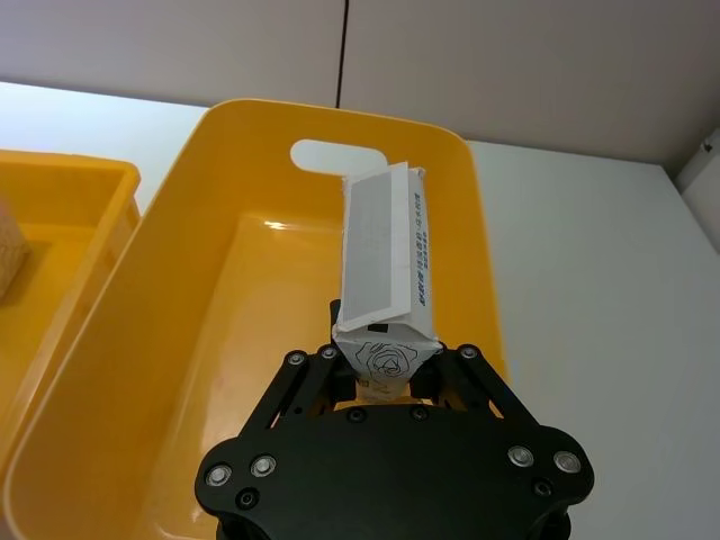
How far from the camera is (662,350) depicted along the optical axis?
36.7cm

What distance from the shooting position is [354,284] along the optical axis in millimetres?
133

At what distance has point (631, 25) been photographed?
16.28 inches

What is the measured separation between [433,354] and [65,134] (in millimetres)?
491

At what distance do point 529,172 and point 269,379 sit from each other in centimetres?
36.8

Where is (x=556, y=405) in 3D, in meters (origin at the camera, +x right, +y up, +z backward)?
(0.144, -0.102, -0.326)

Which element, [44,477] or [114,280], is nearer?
[44,477]

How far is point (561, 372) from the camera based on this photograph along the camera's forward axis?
344mm

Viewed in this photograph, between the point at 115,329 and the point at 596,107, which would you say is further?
the point at 596,107

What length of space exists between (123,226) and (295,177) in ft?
0.451

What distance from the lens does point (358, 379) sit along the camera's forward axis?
0.155 meters

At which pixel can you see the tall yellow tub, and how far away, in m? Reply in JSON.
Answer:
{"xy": [225, 170], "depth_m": 0.355}

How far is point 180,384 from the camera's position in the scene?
11.81 inches

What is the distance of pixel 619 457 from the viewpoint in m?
0.306

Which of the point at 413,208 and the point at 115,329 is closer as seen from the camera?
the point at 413,208

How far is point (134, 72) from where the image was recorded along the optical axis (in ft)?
1.646

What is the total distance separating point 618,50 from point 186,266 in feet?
1.475

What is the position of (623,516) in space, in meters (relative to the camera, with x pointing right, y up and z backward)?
(0.168, -0.160, -0.282)
